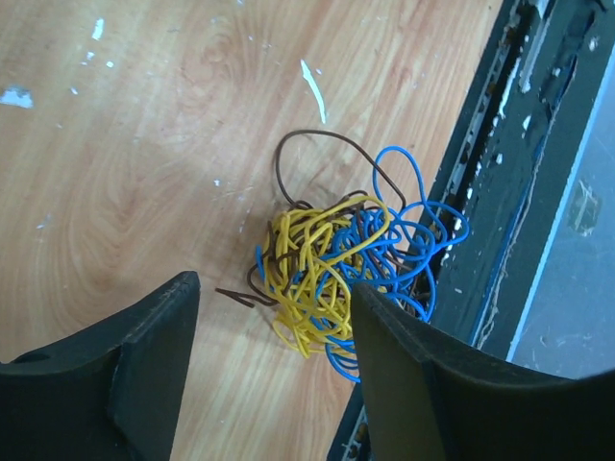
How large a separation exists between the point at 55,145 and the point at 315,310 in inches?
4.92

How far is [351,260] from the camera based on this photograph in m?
0.19

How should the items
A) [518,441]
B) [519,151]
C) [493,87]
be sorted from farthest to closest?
1. [519,151]
2. [493,87]
3. [518,441]

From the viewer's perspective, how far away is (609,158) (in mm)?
426

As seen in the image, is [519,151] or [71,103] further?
[519,151]

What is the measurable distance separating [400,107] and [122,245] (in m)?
0.18

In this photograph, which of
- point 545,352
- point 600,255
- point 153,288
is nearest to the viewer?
point 153,288

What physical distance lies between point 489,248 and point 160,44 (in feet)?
0.90

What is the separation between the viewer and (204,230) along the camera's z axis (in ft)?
0.64

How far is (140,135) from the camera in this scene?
6.78 inches

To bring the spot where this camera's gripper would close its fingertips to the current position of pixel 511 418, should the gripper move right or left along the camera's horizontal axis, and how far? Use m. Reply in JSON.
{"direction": "right", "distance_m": 0.037}

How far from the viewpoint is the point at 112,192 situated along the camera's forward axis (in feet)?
0.55

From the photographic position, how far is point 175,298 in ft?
0.38

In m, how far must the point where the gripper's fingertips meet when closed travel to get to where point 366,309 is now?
0.04

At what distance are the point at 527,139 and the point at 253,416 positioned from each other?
0.29m

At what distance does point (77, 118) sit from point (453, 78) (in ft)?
0.77

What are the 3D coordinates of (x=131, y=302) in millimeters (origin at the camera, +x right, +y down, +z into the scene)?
(-78, 32, 178)

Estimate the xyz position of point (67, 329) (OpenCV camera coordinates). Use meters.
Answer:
(-0.100, 0.041, 0.164)

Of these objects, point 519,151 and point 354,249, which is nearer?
point 354,249

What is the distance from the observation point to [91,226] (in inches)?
6.49

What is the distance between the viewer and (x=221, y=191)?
197 millimetres

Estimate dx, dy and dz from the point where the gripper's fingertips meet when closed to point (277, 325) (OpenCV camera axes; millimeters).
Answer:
(-4, 31, 75)

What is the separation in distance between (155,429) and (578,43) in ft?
1.41

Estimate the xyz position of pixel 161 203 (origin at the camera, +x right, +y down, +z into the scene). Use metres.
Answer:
(-0.065, -0.012, 0.181)

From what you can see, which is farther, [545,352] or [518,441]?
[545,352]

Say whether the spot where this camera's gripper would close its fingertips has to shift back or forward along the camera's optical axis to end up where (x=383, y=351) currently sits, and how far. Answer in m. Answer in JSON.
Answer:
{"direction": "back", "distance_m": 0.046}

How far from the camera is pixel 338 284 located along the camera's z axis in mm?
186
